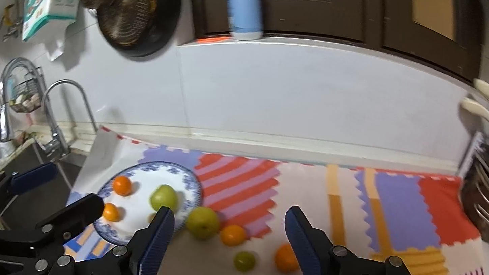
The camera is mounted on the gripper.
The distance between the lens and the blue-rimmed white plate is 38.2 centimeters.
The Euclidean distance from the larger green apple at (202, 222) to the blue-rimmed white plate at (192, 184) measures 11.7 centimeters.
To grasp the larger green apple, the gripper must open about 4.7 centimeters.
